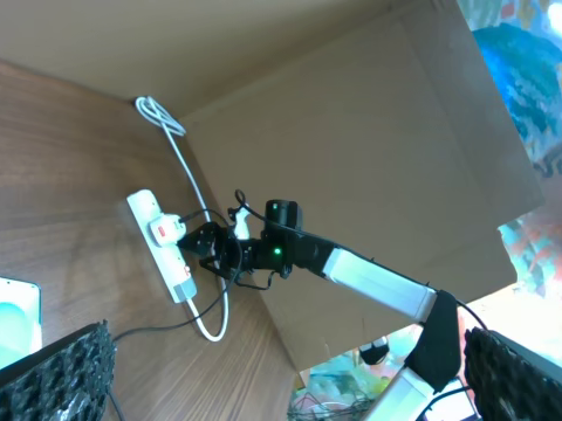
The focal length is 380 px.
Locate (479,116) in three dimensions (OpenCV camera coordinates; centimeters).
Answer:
(49.6, -23.6, 92.3)

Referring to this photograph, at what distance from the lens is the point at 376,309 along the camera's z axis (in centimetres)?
102.3

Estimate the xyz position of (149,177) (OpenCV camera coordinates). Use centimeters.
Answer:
(-26.0, -6.6, 76.0)

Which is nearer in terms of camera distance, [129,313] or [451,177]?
[129,313]

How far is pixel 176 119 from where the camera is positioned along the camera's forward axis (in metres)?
1.036

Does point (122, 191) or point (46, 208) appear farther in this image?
point (122, 191)

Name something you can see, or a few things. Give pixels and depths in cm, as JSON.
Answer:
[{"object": "cardboard wall", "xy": [391, 176], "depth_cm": 97.4}]

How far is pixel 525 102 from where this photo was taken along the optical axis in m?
2.366

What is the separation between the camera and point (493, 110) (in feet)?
3.003

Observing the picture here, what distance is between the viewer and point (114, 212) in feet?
1.980

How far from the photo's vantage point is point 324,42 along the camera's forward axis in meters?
0.953

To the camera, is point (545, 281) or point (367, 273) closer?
point (367, 273)

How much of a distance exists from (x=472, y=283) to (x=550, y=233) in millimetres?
1935

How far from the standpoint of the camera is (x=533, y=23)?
2.308 m

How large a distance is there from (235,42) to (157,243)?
431 millimetres

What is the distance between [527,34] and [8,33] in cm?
279.6

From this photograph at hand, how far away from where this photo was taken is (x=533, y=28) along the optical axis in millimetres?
2312

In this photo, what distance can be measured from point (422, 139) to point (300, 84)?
0.343m
